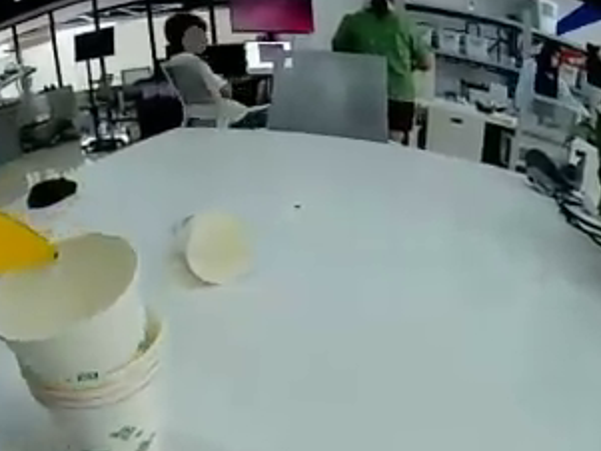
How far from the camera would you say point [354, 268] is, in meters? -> 0.465 meters
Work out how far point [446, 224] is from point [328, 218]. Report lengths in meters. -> 0.187 meters
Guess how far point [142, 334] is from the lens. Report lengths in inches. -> 6.7 inches
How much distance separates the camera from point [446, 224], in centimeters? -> 61.7 centimeters
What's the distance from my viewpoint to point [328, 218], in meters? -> 0.589 meters
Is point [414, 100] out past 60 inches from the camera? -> yep
